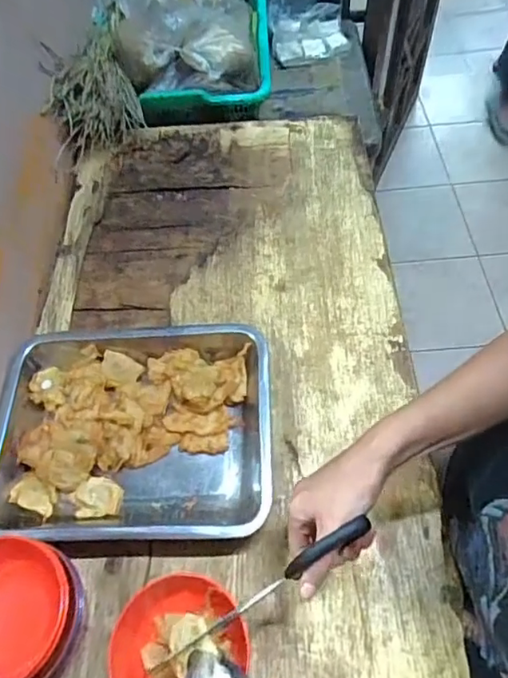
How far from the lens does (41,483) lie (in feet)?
1.822

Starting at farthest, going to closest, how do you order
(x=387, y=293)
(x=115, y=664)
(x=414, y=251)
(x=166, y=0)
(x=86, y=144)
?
(x=414, y=251), (x=166, y=0), (x=86, y=144), (x=387, y=293), (x=115, y=664)

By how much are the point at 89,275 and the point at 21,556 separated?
0.346m

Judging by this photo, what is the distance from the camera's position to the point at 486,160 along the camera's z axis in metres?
1.728

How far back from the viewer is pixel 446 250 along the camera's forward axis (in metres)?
1.545

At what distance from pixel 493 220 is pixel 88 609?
152.7 centimetres

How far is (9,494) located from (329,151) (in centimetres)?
60.6

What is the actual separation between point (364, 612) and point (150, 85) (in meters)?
0.732

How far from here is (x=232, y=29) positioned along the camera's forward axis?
2.623 feet

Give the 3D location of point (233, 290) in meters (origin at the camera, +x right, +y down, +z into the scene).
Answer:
(-0.026, -0.062, 0.681)

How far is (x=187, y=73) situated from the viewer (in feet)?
2.614

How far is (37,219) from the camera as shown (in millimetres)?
707

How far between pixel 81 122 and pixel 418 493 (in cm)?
64.0

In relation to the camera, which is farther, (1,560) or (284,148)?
(284,148)

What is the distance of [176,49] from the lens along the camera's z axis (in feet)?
2.556

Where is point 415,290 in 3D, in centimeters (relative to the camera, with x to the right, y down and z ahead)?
(44.0, -13.6, 148.5)

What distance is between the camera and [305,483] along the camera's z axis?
451 mm

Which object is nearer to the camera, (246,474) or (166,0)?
(246,474)

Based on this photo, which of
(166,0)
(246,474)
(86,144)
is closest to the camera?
(246,474)

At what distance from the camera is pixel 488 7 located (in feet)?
7.645

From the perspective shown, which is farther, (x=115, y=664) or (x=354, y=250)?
(x=354, y=250)

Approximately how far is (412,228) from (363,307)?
102.5 centimetres

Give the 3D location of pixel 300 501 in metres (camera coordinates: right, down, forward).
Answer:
(0.037, 0.127, 0.443)
